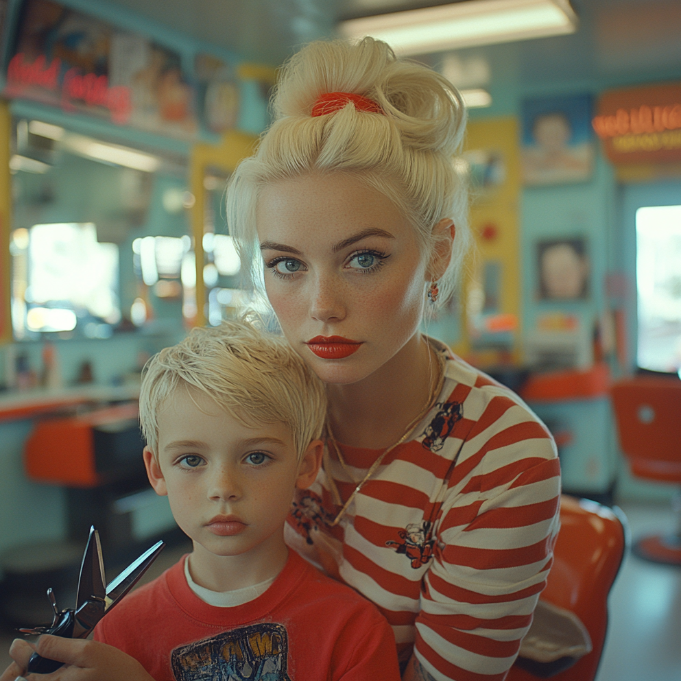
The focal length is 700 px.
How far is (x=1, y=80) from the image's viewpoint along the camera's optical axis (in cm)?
353

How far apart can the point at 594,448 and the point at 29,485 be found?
4.41 m

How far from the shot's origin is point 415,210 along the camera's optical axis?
1.10m

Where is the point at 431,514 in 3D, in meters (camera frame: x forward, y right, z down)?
(1.18, 0.15, 0.30)

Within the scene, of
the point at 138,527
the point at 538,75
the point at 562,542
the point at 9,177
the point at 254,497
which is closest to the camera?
the point at 254,497

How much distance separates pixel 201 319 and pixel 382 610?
3989 millimetres

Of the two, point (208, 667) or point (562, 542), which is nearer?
point (208, 667)

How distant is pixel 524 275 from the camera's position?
20.5 ft

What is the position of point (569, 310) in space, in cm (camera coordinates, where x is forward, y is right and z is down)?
(604, 199, -26)

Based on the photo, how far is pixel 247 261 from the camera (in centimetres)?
128

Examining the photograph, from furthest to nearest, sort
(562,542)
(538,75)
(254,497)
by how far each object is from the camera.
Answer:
(538,75)
(562,542)
(254,497)

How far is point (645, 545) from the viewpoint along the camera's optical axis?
184 inches

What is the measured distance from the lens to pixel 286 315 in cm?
110

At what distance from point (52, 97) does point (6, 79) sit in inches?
10.5

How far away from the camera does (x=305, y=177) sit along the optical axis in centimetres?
106

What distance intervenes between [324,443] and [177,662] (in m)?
0.43

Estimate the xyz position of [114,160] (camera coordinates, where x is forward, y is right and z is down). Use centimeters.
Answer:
(427, -138, -110)

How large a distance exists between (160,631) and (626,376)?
18.4 ft

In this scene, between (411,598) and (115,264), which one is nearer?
(411,598)

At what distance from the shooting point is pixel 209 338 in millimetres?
1085

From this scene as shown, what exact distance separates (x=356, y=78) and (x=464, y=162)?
1.66ft

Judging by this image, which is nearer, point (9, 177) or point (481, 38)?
point (9, 177)

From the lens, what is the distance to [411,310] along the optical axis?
111cm
